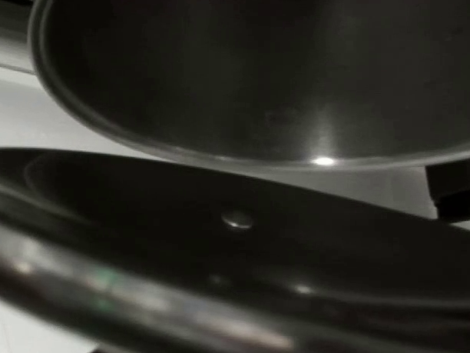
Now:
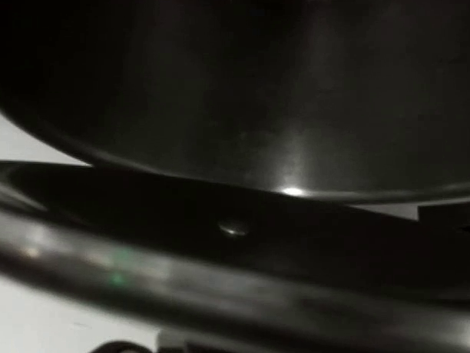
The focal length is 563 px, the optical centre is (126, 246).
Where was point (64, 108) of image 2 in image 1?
[113, 99]
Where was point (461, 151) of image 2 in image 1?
out of view
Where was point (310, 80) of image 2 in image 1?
[328, 58]
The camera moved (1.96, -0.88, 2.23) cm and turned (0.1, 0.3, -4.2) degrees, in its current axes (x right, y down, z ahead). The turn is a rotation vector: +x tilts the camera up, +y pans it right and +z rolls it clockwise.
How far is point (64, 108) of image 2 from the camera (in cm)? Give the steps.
Same point in image 1: (113, 99)
Lens distortion: small
With the camera's turn undone = (113, 99) rotated by (-0.1, -0.3, 4.2) degrees = (121, 99)
Disparity in x = 121 - 64 = 57 px
Pixels from centre = 121 - 126 = -5 px
Depth = (focal length * move right - pixels from centre * move ahead) / disparity = (563 * 1.96 - (-5) * 2.23) / 57 = (1103.48 - (-11.15)) / 57 = 1114.63 / 57 = 19.6 cm
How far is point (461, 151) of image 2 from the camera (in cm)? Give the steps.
Same point in image 1: out of view, so can't triangulate
Depth: about 20.2 cm
